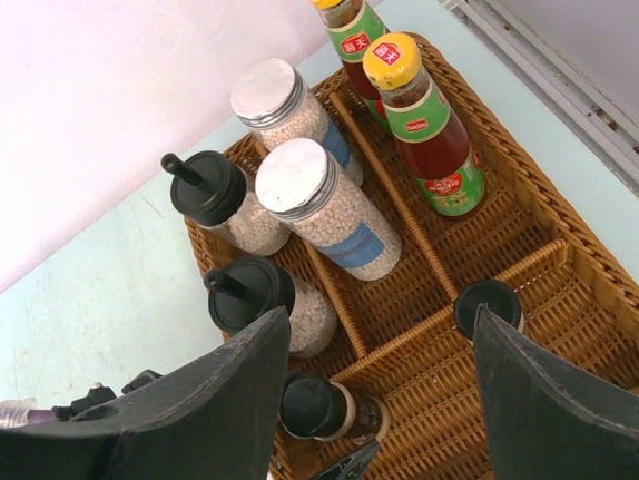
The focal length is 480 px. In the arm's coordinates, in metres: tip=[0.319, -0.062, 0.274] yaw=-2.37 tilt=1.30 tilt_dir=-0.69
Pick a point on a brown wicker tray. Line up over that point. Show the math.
Brown wicker tray: at (399, 353)
Where the gripper would land: (503, 406)
Gap right in the image ~ -0.071 m
Gap up in the image ~ 0.039 m
Image right, in the arm's axes = (cos(yaw), sin(yaw)) = (cos(-2.37), sin(-2.37)) = (-0.717, -0.697)
Image up, in the arm's axes = (-sin(yaw), cos(yaw)) = (0.697, -0.717)
Move = gap right * image right + gap up * image up = -0.071 * (-0.717, -0.697) + 0.039 * (0.697, -0.717) = (0.078, 0.022) m
New position = tip + move = (0.319, -0.062) + (0.078, 0.022) = (0.397, -0.040) m
Length of the move = sqrt(0.078**2 + 0.022**2) = 0.081 m
Lined up already (within 0.02 m)? 0.081 >= 0.02, so no
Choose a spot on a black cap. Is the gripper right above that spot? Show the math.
Black cap: at (487, 292)
Where the gripper would land: (503, 406)
Gap right in the image ~ 0.012 m (measured parallel to the ground, though from here the point appears left of the landing spot)
Gap up in the image ~ 0.057 m
Image right, in the arm's axes = (cos(yaw), sin(yaw)) = (cos(-2.37), sin(-2.37)) = (-0.717, -0.697)
Image up, in the arm's axes = (-sin(yaw), cos(yaw)) = (0.697, -0.717)
Move = gap right * image right + gap up * image up = 0.012 * (-0.717, -0.697) + 0.057 * (0.697, -0.717) = (0.031, -0.049) m
New position = tip + move = (0.319, -0.062) + (0.031, -0.049) = (0.350, -0.111) m
Length of the move = sqrt(0.031**2 + (-0.049)**2) = 0.058 m
Lined up (within 0.02 m)? 0.058 >= 0.02, so no
